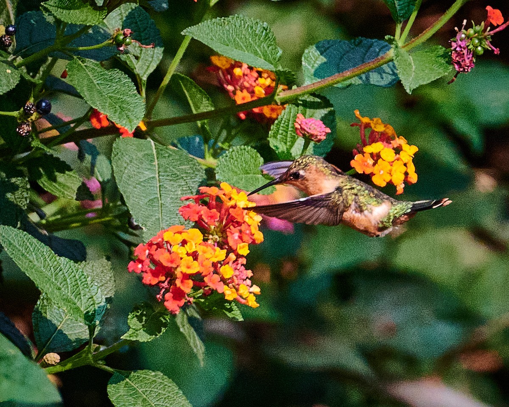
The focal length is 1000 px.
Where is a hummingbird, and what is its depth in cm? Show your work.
Position in the image: (337, 198)
Endpoints: (256, 188), (448, 204)
Apparent size = √((448 - 256)² + (204 - 188)²) = 193 px
Actual size ≈ 7.0 cm
Depth = focal length · actual size / apparent size = 1000 · 7.0 / 193 = 36.3 cm
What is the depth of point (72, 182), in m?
0.36
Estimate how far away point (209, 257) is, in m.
0.29
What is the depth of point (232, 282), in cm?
30.3
